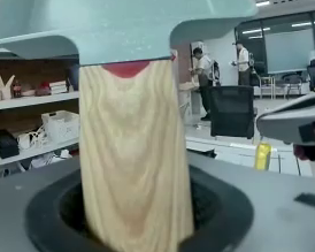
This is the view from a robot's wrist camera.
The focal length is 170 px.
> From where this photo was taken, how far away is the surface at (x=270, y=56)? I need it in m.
4.86 m
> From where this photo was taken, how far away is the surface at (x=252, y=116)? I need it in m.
1.87 m
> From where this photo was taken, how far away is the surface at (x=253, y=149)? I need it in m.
0.88 m
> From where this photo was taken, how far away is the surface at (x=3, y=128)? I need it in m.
1.48 m
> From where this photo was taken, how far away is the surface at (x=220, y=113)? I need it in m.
2.02 m
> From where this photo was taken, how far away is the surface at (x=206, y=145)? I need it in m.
0.98 m
